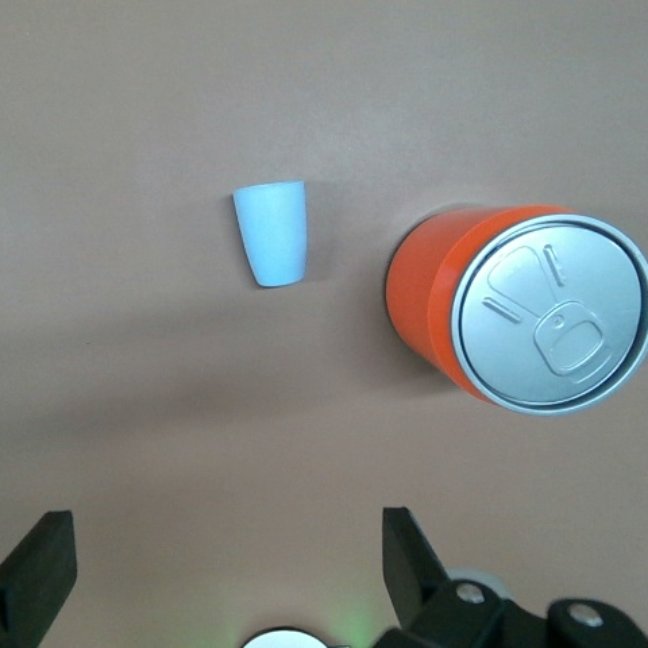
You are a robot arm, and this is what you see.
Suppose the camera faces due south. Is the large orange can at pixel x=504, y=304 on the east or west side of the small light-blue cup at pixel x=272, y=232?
west

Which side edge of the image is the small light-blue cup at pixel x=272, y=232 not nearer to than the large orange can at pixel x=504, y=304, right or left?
right

